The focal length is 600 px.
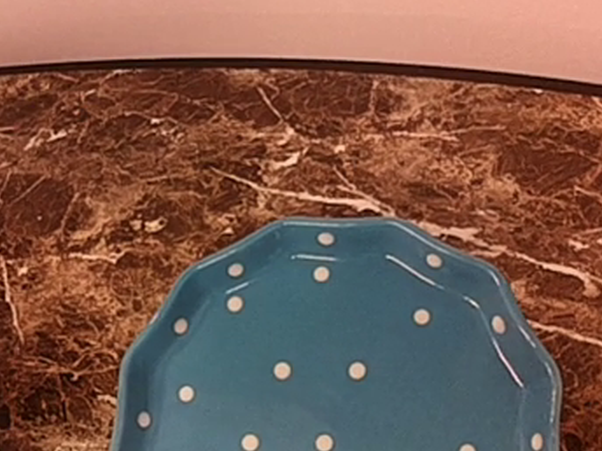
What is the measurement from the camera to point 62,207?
45.0 cm

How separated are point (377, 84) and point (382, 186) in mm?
103

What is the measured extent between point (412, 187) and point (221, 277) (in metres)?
0.175

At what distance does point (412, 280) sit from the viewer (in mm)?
268

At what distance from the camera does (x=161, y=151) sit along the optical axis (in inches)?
18.24

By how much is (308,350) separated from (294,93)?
0.266 meters

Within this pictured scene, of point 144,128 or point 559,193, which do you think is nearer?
point 559,193

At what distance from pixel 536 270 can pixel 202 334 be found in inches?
8.24

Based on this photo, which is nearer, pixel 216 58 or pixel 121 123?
pixel 121 123

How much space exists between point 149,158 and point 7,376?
7.87 inches

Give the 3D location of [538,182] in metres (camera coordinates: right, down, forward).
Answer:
(0.162, -0.031, 0.390)

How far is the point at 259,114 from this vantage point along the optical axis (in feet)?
1.538

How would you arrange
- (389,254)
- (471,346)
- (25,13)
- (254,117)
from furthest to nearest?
1. (25,13)
2. (254,117)
3. (389,254)
4. (471,346)

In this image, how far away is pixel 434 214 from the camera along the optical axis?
15.32 inches

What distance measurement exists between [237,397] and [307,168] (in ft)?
0.680

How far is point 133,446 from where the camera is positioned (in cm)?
25.3

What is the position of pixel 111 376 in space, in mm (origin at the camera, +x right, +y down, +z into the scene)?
(-119, 95, 356)

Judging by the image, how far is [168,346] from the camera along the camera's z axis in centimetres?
27.3

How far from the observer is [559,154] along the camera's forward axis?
401 mm

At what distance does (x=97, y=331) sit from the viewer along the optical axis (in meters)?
0.377

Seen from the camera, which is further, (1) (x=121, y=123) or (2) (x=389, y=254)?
(1) (x=121, y=123)

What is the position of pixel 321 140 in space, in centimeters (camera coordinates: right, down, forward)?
(1.5, -6.3, 44.2)

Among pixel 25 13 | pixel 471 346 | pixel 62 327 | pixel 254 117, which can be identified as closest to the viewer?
pixel 471 346
